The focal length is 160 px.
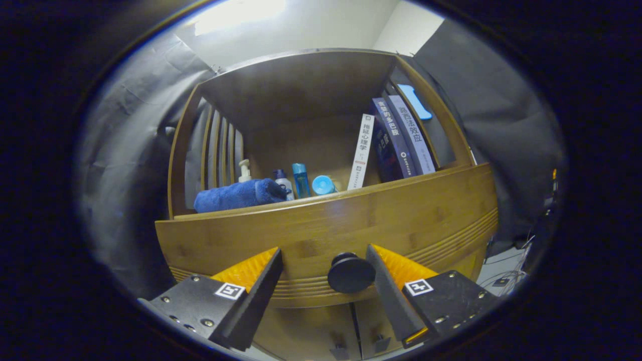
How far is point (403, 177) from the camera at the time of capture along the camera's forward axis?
0.34 meters

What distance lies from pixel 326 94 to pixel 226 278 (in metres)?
0.55

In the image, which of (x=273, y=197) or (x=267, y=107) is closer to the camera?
(x=273, y=197)

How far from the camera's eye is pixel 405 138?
1.090ft

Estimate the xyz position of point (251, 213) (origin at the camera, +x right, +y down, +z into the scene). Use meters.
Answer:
(-0.073, 0.030, 0.151)

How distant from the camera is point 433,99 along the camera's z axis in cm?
23.6

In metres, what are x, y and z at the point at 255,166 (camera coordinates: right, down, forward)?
(-0.254, -0.088, 0.559)

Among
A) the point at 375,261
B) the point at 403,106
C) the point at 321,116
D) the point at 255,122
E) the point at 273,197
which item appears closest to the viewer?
the point at 375,261

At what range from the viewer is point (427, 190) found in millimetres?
158

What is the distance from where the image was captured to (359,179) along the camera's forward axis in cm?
38.2

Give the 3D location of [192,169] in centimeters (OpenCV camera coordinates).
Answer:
(-59.4, -9.0, 55.8)

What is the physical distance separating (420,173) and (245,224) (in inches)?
13.31

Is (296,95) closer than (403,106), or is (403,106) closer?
(403,106)

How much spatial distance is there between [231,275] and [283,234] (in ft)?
0.23

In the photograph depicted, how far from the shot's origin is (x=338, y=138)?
0.58 meters

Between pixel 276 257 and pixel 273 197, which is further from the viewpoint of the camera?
pixel 273 197

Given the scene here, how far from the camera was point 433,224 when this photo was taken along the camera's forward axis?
0.15 metres

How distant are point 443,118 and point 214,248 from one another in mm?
440

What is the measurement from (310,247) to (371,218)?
67mm

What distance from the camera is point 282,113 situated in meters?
0.51

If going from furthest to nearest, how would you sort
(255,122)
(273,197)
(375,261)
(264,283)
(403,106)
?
1. (255,122)
2. (403,106)
3. (273,197)
4. (375,261)
5. (264,283)

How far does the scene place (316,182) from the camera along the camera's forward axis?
0.23 metres

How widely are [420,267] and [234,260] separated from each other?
0.18m
